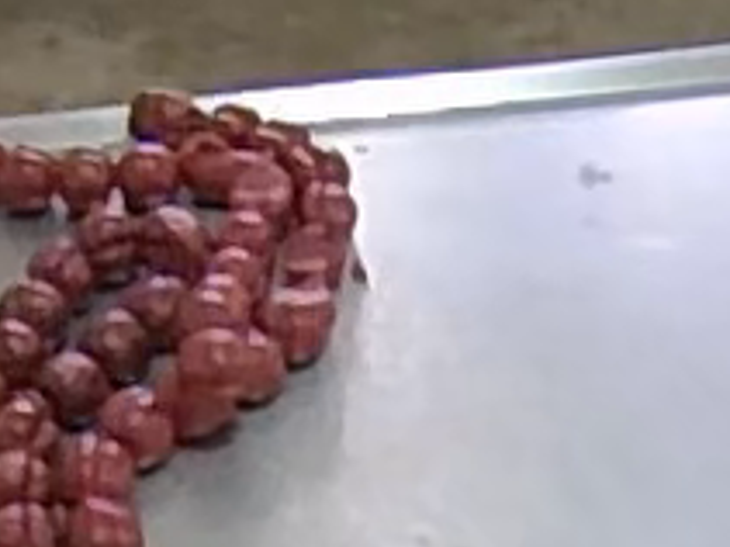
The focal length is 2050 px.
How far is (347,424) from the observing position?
96.3cm

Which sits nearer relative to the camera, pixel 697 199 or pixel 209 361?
pixel 209 361

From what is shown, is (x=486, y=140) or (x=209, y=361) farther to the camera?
(x=486, y=140)

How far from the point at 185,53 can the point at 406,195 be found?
1.369 meters

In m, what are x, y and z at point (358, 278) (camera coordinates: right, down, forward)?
(-0.004, 0.003, 1.038)

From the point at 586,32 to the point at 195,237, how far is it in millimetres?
1687

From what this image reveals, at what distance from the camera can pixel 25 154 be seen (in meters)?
1.077

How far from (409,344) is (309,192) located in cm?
10.2

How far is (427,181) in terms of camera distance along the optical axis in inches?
43.21

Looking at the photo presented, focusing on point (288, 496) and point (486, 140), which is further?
point (486, 140)

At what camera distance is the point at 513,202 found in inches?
42.90

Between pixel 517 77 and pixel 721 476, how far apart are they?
1.501 feet

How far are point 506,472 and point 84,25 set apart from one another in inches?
70.76

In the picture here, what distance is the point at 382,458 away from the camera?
3.090 ft

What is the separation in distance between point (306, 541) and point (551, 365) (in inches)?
6.30

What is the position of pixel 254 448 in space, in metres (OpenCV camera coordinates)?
(-0.052, 0.081, 0.955)

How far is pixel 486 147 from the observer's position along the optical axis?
112.1 cm

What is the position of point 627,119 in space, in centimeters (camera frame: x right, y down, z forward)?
(14.5, -8.5, 114.8)

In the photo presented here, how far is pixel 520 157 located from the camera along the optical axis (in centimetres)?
111.1

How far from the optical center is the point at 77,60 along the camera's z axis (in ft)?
8.293

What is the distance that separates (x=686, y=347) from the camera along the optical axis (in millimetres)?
993
